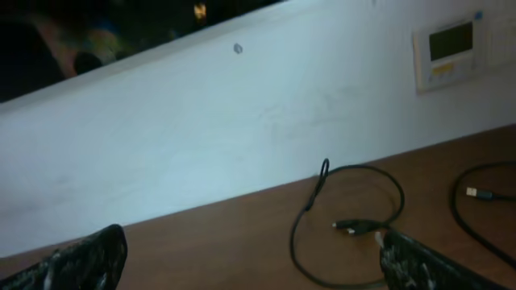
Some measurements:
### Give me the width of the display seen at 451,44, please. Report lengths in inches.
about 2.0in

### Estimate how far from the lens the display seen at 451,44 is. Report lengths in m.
about 0.518m

